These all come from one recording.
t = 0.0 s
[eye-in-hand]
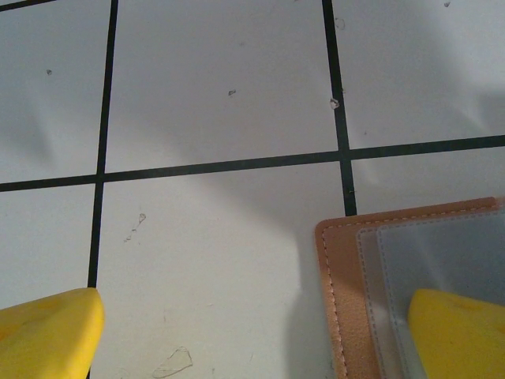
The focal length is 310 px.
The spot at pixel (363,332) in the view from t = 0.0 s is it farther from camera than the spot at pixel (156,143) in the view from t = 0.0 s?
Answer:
nope
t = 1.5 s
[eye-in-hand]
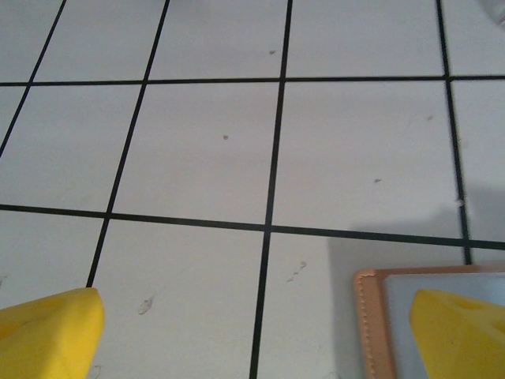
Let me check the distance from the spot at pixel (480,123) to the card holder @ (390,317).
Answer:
about 4.7 inches
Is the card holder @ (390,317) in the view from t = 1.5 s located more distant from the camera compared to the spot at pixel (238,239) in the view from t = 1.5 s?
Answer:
nope
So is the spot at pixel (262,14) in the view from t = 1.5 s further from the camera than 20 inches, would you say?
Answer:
nope
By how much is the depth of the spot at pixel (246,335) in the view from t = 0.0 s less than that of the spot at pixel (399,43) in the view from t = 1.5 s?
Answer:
3.7 inches
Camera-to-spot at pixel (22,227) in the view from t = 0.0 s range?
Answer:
about 5.2 inches
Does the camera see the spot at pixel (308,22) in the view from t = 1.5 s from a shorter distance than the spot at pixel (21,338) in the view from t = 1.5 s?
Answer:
nope
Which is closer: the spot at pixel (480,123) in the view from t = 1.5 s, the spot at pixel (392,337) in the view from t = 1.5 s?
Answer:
the spot at pixel (392,337) in the view from t = 1.5 s
